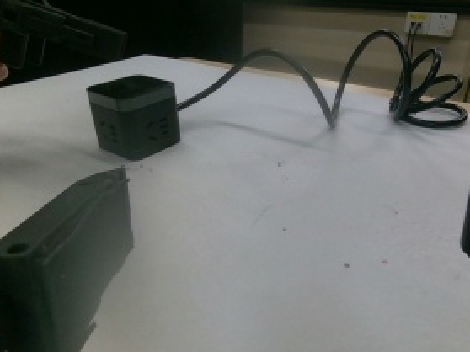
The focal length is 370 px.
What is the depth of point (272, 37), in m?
1.76
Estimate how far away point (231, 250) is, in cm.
21.5
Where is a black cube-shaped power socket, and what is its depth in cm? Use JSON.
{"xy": [135, 115], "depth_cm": 30.2}
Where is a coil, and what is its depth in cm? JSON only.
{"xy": [423, 85], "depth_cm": 38.6}
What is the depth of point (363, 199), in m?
0.26
